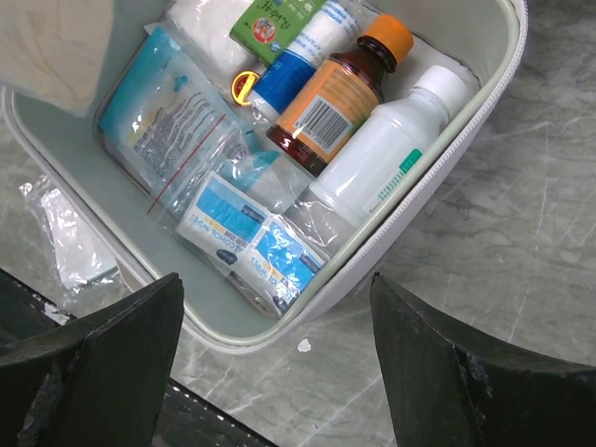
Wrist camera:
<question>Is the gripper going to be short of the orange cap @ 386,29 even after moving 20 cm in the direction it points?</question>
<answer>No.</answer>
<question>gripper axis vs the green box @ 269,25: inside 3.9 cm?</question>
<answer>Yes.</answer>
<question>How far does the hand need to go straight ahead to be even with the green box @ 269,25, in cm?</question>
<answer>Around 18.3 cm forward.</answer>
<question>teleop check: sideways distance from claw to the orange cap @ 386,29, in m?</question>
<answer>From here, 0.060 m to the right.</answer>
